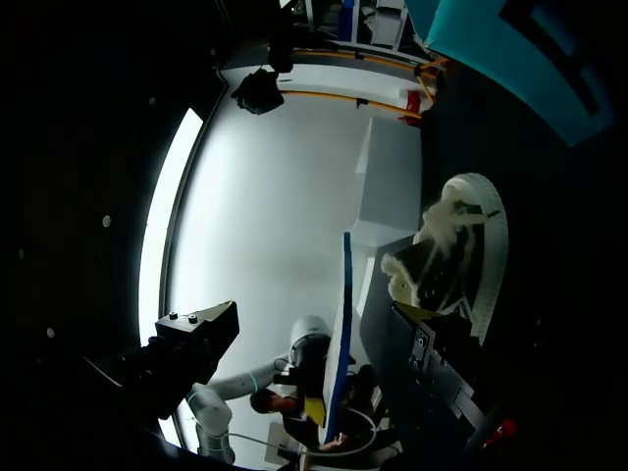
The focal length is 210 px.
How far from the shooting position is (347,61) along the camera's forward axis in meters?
1.525

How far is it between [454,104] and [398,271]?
1.088 ft

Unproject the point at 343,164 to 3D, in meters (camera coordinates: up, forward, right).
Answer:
(0.599, 1.729, 0.250)

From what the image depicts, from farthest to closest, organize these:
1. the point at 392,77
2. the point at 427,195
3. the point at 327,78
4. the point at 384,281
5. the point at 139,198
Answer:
the point at 327,78
the point at 392,77
the point at 139,198
the point at 384,281
the point at 427,195

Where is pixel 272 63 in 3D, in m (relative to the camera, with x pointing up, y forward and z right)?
(1.512, 1.358, -0.381)

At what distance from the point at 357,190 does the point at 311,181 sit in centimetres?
97.6

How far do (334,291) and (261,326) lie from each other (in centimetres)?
69.6

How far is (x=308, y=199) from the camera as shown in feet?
5.652

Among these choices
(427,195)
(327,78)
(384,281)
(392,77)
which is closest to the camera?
(427,195)

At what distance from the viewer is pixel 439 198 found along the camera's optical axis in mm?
337

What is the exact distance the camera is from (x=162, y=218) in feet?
4.797

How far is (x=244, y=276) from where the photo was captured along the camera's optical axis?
1.679 metres

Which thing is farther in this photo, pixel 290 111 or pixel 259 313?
pixel 290 111

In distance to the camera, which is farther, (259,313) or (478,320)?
(259,313)

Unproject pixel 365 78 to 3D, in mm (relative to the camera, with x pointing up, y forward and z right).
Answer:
(1571, 1641, 513)

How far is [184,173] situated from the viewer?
1658mm

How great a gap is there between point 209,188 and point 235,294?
3.365ft

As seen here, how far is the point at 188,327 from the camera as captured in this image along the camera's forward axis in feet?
0.210

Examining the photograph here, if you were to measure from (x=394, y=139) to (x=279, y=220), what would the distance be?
4.490ft

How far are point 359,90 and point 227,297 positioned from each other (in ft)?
8.069

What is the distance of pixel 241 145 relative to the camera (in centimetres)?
183.1

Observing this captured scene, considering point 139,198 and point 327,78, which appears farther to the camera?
point 327,78

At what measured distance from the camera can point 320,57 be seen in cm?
153.8
